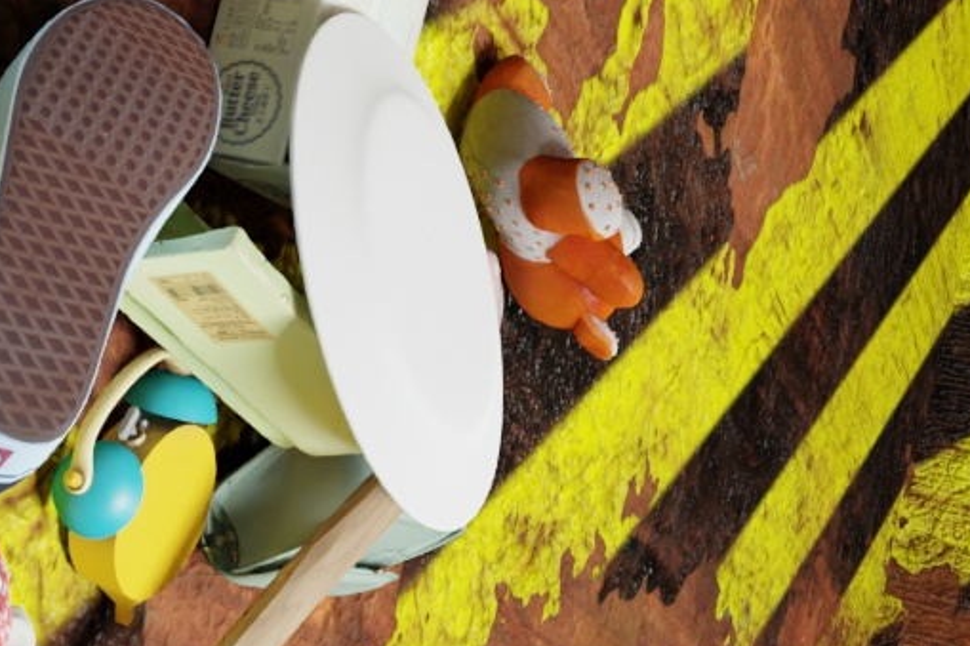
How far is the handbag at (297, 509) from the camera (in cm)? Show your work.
Endpoints: (209, 509), (456, 536)
Physical size ≈ 12.9 cm
Size in pixels = sqrt((456 - 209)^2 + (536 - 509)^2) = 248 px
Focal length ≈ 1750 px
Depth = focal length * physical size / size in pixels = 1750 * 12.9 / 248 = 91.0 cm
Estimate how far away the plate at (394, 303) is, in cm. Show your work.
Endpoints: (329, 17), (469, 522)
Physical size ≈ 24.2 cm
Size in pixels = sqrt((469 - 329)^2 + (522 - 17)^2) = 524 px
Depth = focal length * physical size / size in pixels = 1750 * 24.2 / 524 = 80.8 cm
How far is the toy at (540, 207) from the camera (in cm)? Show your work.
Endpoints: (474, 95), (617, 350)
Physical size ≈ 18.0 cm
Size in pixels = sqrt((617 - 474)^2 + (350 - 95)^2) = 292 px
Depth = focal length * physical size / size in pixels = 1750 * 18.0 / 292 = 107.9 cm
